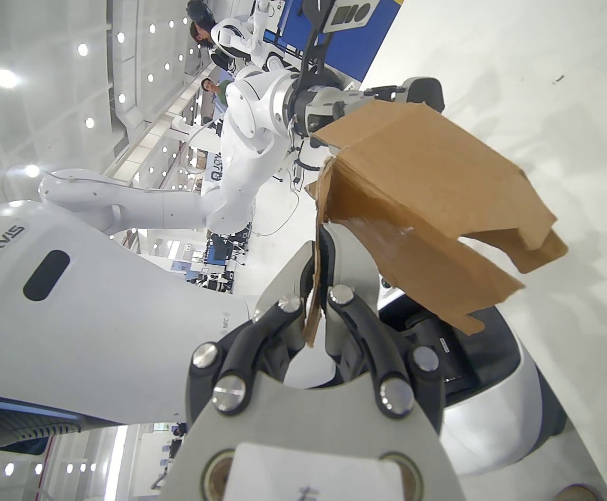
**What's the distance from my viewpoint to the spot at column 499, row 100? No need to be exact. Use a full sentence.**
The range from the camera to the spot at column 499, row 100 is 0.28 m.

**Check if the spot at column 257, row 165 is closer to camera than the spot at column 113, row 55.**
yes

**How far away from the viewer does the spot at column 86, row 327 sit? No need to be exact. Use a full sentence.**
Relative to the camera, the spot at column 86, row 327 sits at a depth of 0.24 m.

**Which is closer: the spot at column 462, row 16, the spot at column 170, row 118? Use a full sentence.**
Of the spot at column 462, row 16 and the spot at column 170, row 118, the shallower in depth is the spot at column 462, row 16.

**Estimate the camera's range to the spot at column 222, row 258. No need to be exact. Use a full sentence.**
The distance from the camera to the spot at column 222, row 258 comes out to 4.97 m.

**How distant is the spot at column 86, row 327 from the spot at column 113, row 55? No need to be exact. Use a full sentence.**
Measured point to point, the spot at column 113, row 55 and the spot at column 86, row 327 are 6.56 m apart.

